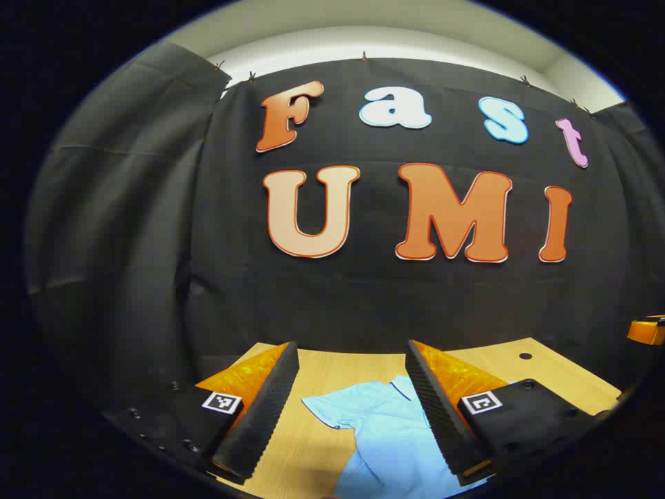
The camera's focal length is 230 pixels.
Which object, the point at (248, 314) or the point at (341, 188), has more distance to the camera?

The point at (248, 314), it's more distant.

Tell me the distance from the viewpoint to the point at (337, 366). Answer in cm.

That's 62.1cm.

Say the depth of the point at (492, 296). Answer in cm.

56.4cm.

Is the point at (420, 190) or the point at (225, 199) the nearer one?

The point at (420, 190) is the nearer one.

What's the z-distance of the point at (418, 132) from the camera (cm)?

58.1cm from the camera.

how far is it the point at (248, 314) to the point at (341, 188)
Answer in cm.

Straight line: 60.6cm.

